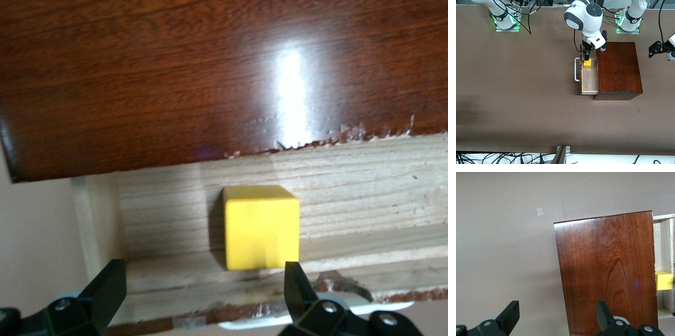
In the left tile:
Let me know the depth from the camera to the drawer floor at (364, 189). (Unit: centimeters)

22.8 cm

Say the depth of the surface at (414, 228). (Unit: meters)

0.231 m

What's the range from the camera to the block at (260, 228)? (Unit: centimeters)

17.8 cm

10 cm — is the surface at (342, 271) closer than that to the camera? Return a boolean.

false

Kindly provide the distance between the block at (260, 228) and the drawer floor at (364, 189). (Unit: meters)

0.109 m

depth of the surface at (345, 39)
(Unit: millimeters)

131 mm

